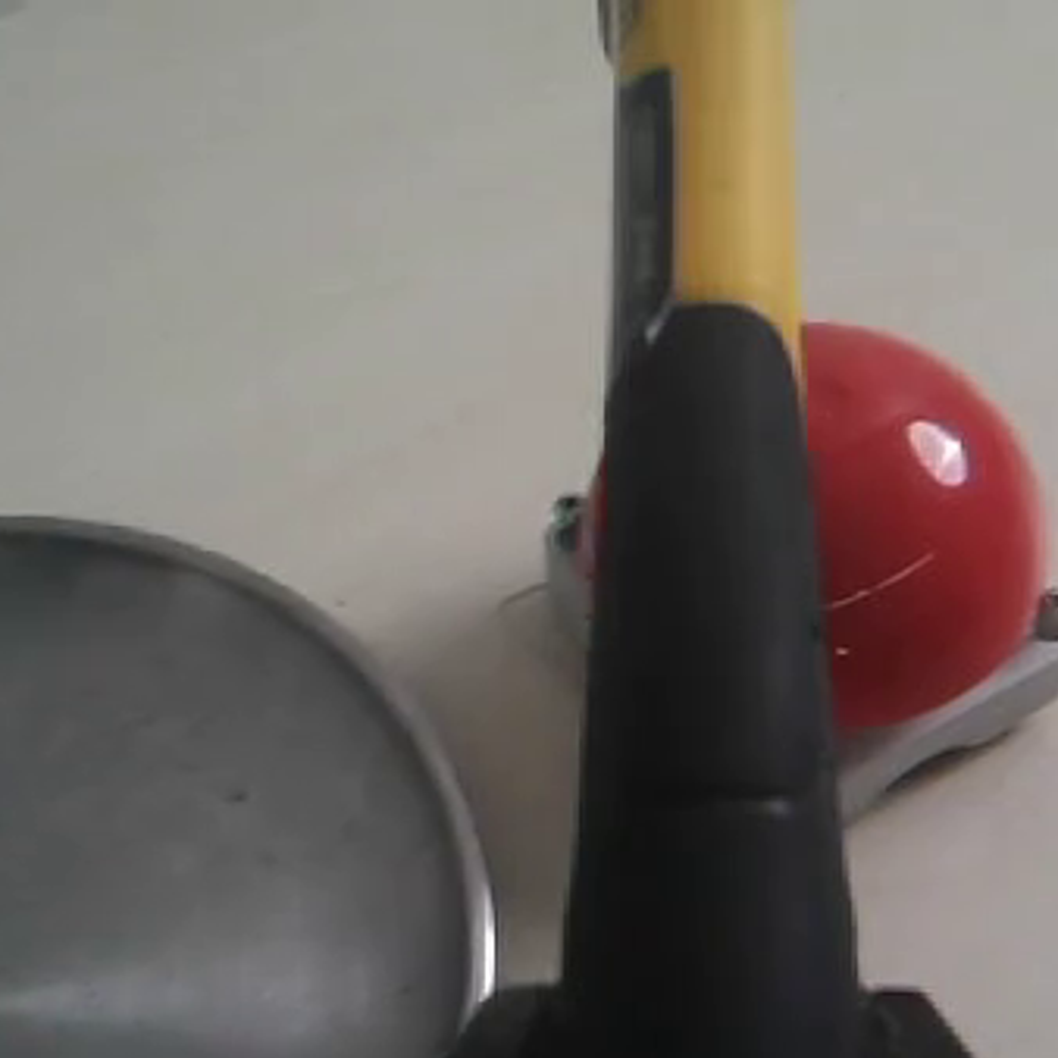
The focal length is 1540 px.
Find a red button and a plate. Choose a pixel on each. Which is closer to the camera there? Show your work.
Red button: pixel (928, 533), depth ≈ 27.1 cm
Plate: pixel (86, 815), depth ≈ 30.3 cm
Depths: 27.1 < 30.3
Answer: red button
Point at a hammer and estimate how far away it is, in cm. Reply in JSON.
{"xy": [708, 627], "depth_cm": 10.0}
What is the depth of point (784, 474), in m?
0.108
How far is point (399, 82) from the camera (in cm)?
43.9
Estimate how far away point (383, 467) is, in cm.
36.1
